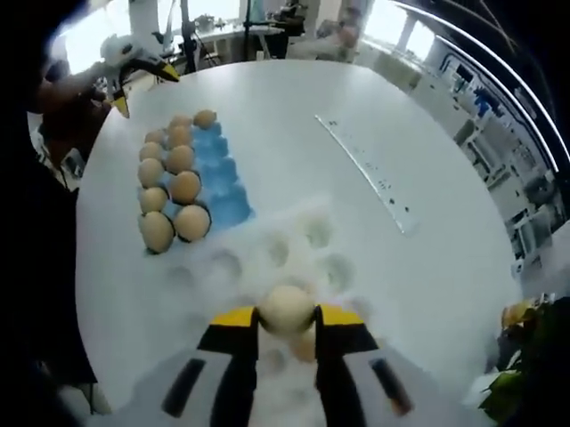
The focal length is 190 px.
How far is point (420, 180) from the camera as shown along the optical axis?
1.023ft

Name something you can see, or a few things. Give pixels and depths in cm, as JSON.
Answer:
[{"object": "pale egg", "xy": [288, 307], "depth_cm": 9.3}, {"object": "blue egg tray", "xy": [219, 175], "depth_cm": 22.6}, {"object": "long pale strip", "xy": [365, 173], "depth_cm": 28.9}, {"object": "white tray", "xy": [313, 233], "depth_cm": 20.3}]

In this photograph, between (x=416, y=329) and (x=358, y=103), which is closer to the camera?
(x=416, y=329)

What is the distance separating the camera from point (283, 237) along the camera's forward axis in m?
0.193

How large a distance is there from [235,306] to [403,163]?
1.286 ft

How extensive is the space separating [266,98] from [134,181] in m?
0.328

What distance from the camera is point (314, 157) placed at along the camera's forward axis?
0.287 m

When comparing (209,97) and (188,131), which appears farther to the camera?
(209,97)

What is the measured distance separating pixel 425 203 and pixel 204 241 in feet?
1.201

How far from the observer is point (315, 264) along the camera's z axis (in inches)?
7.26

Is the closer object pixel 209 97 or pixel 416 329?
pixel 416 329

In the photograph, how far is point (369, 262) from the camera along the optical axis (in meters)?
0.219

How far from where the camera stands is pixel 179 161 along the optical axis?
7.76 inches

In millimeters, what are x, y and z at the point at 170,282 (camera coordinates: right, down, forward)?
(-120, 65, 158)

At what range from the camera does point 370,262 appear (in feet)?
0.721

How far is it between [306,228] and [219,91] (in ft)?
1.377

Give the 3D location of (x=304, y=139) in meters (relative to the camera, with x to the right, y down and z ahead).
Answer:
(0.029, -0.140, 0.306)

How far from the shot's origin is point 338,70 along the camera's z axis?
56.1 cm
